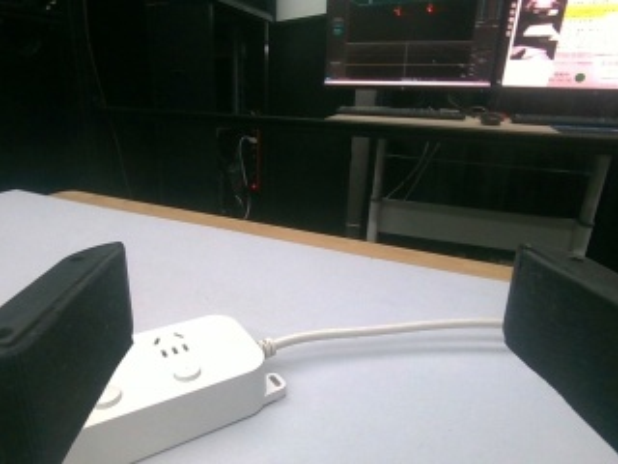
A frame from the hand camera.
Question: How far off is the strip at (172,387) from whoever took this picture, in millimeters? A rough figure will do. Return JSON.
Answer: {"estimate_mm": 212}

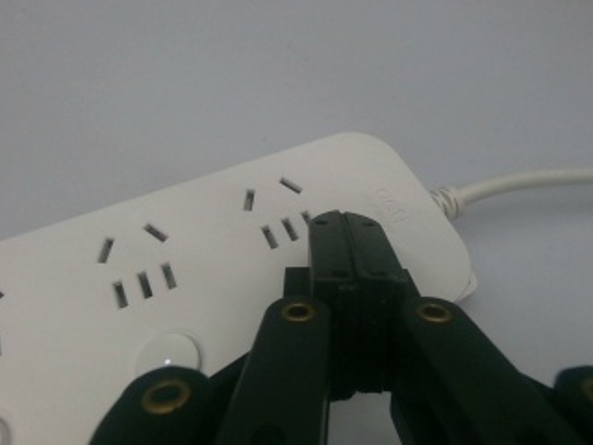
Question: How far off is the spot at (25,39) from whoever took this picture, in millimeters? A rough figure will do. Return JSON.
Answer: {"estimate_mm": 197}

